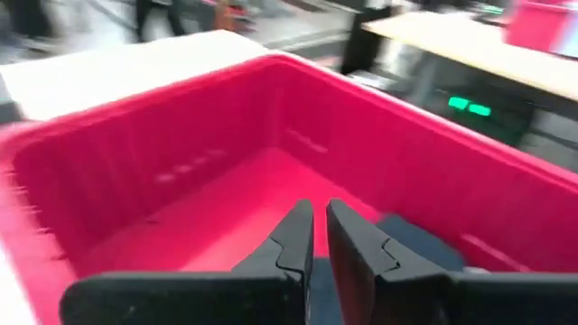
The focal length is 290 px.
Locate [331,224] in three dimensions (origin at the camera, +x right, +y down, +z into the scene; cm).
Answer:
(1.3, 1.9, 9.2)

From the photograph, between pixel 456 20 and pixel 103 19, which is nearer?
pixel 456 20

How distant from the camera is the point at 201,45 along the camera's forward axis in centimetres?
86.5

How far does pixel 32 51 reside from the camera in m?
2.202

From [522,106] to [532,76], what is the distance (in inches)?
22.31

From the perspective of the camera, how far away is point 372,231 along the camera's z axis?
77 mm

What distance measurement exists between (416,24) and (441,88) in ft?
1.552

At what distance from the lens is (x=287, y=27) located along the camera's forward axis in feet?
10.137

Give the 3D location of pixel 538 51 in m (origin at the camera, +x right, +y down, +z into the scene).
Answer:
(1.215, -0.547, 1.418)

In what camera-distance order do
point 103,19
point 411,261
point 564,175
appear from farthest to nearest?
point 103,19 > point 564,175 > point 411,261

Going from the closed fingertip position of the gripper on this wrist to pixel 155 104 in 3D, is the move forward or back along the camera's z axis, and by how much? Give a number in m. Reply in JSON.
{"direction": "forward", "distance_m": 0.230}

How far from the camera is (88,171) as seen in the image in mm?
319

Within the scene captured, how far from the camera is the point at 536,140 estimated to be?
181.0 cm

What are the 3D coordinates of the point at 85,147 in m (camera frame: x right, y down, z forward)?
(-0.216, -0.017, 0.306)

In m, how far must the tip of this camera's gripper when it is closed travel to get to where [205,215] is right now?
0.340

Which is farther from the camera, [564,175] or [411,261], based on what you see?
[564,175]

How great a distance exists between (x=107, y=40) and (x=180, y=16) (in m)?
0.784

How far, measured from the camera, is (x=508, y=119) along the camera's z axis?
1720 mm

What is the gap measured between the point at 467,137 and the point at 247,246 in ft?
0.966

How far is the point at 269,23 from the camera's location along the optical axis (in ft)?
10.226

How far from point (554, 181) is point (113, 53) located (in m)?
0.924

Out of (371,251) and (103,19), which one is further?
(103,19)

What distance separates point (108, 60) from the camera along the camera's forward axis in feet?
2.401

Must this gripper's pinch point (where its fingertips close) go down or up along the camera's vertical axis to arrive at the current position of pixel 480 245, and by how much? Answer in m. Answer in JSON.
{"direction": "down", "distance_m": 0.077}

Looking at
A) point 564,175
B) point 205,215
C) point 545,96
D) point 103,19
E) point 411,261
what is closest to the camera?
point 411,261

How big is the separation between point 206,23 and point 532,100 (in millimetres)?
2054

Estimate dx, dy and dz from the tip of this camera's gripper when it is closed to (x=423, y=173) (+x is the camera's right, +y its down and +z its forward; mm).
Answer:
(153, -6, 249)
